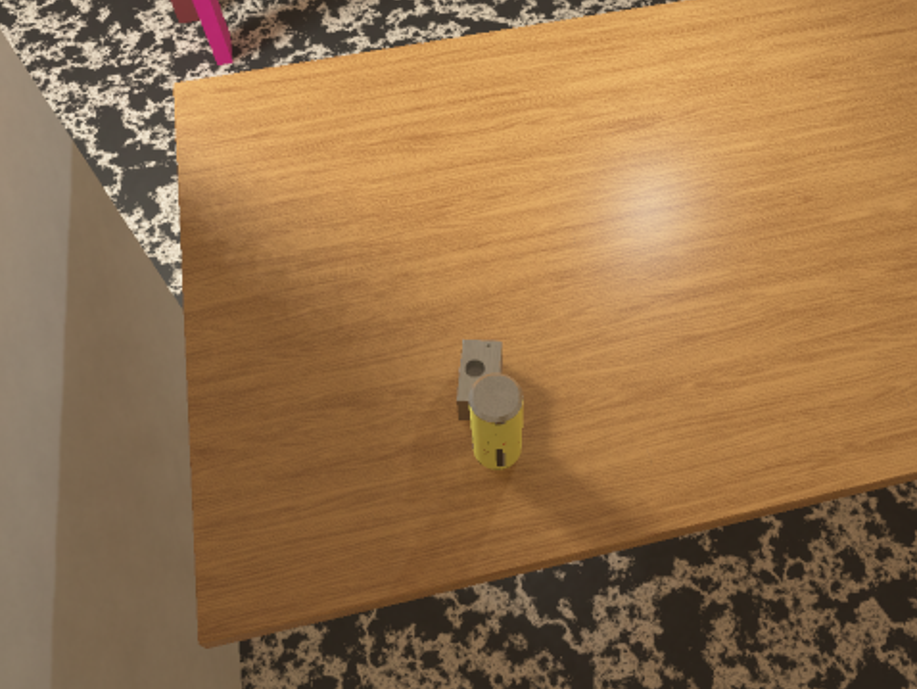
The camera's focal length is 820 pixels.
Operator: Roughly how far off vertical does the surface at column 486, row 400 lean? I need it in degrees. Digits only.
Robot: 89
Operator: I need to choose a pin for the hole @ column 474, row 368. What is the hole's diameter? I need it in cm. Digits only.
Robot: 2
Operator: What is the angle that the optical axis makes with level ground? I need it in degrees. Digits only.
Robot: 61
